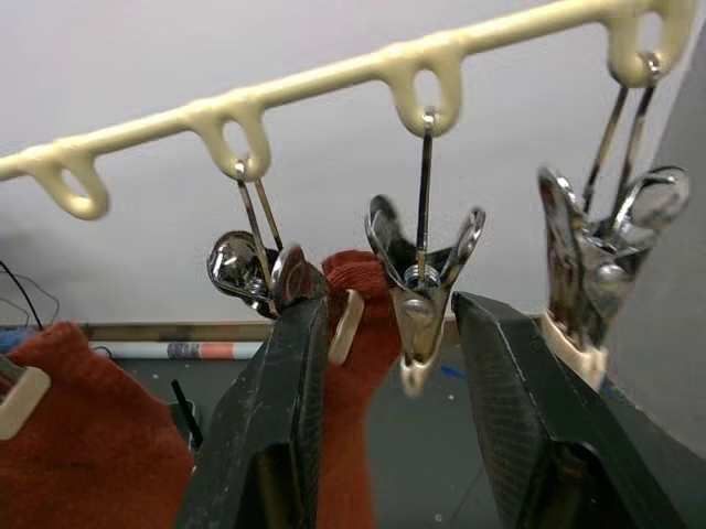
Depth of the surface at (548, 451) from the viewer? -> Roughly 61 mm from the viewpoint.
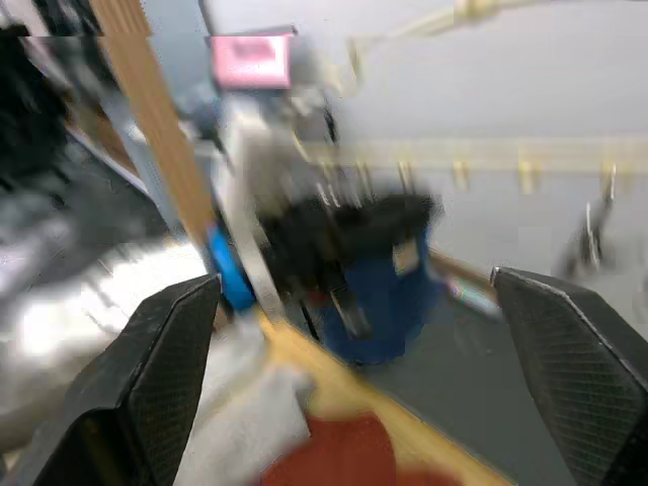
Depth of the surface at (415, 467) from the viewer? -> Roughly 346 mm from the viewpoint.
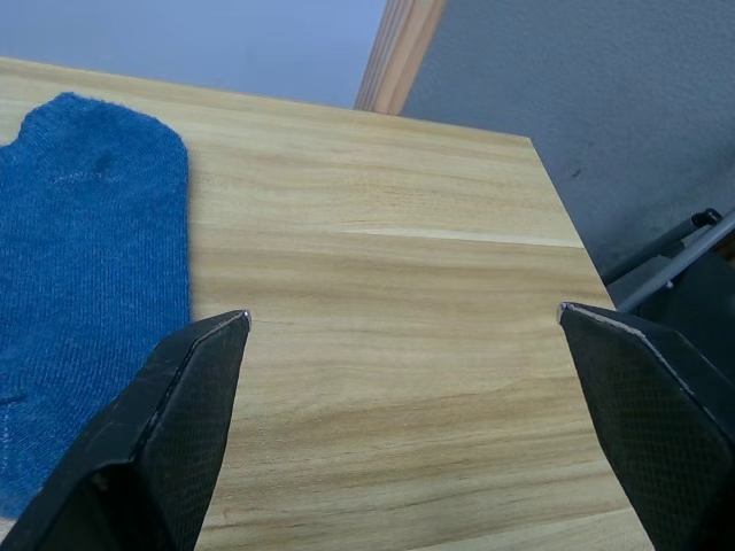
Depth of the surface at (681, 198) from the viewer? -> Roughly 819 mm from the viewpoint.
